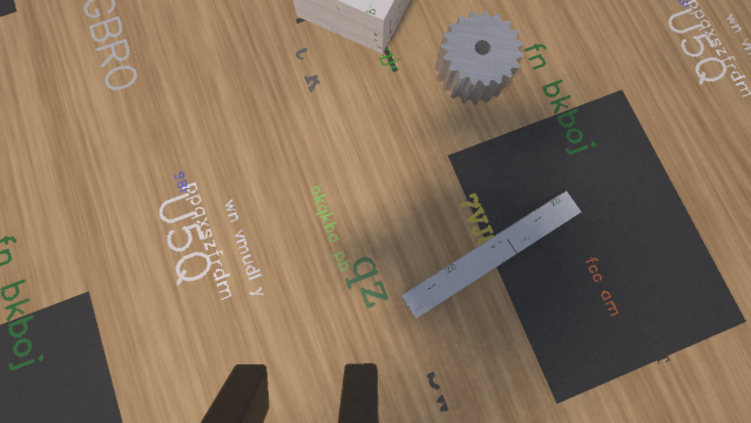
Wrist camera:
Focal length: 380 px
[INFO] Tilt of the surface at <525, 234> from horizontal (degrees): 0
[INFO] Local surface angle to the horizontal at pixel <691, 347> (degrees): 0
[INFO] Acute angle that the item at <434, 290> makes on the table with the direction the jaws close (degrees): 31
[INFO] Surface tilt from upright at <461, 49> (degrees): 90
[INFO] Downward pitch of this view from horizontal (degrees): 80
